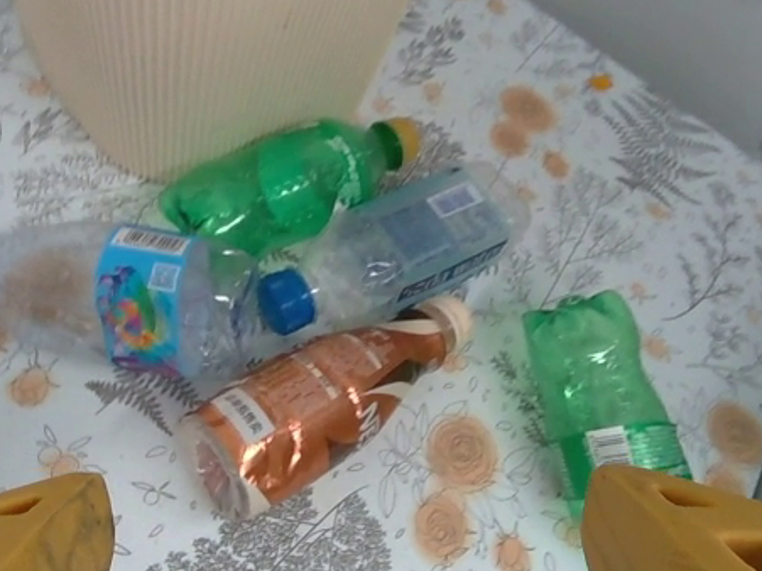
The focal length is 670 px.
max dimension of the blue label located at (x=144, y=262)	6.4 cm
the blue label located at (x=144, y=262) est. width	3.7 cm
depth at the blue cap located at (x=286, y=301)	33.6 cm
